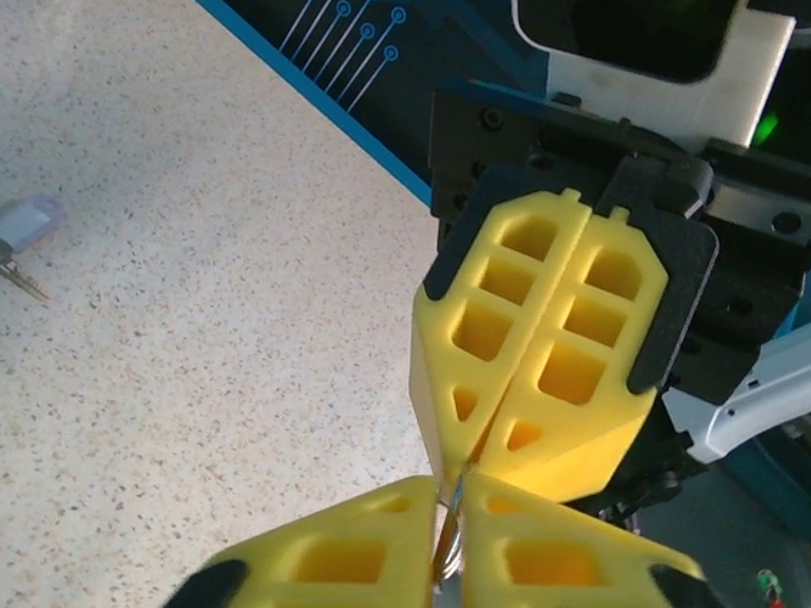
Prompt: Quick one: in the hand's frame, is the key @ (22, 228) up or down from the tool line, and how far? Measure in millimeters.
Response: You'd move 44 millimeters down.

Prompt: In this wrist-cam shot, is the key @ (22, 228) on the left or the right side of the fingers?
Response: Going by the photo, left.

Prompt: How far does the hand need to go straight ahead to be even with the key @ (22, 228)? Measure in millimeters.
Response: That'd be 252 millimeters.

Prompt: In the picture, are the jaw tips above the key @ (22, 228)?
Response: No.

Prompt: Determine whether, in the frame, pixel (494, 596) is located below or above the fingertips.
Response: Pixel (494, 596) appears below the fingertips in the frame.

